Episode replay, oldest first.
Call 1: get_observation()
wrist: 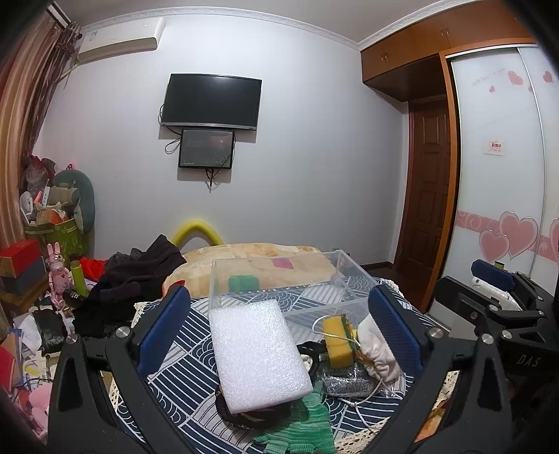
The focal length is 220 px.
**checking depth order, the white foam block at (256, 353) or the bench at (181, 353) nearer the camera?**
the white foam block

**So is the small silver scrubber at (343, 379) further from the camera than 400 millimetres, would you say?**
no

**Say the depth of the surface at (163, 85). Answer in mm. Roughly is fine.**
about 1200 millimetres

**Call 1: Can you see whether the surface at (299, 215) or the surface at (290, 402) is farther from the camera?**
the surface at (299, 215)

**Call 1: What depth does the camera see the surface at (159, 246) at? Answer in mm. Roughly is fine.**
about 834 millimetres

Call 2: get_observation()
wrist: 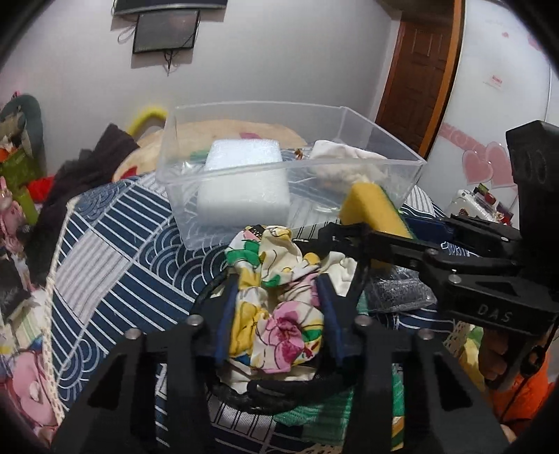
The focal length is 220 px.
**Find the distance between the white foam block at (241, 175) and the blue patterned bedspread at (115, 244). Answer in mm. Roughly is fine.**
about 132 millimetres

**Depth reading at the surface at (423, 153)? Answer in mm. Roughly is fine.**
about 1067 millimetres

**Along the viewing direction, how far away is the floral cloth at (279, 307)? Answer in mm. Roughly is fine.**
about 98 millimetres

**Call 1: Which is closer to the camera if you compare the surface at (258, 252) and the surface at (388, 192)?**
the surface at (258, 252)

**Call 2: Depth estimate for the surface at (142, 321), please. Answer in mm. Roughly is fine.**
about 113 millimetres

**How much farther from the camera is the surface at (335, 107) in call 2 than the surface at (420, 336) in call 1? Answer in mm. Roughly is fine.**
214 millimetres

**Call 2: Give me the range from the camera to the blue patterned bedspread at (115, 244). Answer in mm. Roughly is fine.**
about 148 millimetres

